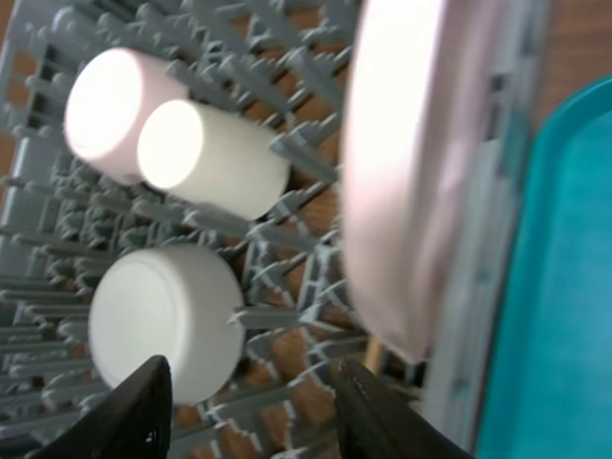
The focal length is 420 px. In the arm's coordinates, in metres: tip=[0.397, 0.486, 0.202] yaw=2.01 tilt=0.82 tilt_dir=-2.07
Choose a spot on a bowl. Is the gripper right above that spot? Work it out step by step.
Bowl: at (166, 318)
Where the gripper would land: (420, 338)
Error right in the image ~ -0.133 m
Error up in the image ~ 0.012 m
Image right, in the arm's axes = (cos(yaw), sin(yaw)) = (cos(2.01), sin(2.01)) = (-0.425, 0.905)
Image up, in the arm's axes = (-sin(yaw), cos(yaw)) = (-0.905, -0.425)
Move = error right * image right + error up * image up = -0.133 * (-0.425, 0.905) + 0.012 * (-0.905, -0.425) = (0.046, -0.125) m
Target = tip + move = (0.397, 0.486) + (0.046, -0.125) = (0.443, 0.361) m
Length of the move = sqrt(0.046**2 + (-0.125)**2) = 0.133 m
Lined up (within 0.02 m)? 0.133 >= 0.02, so no
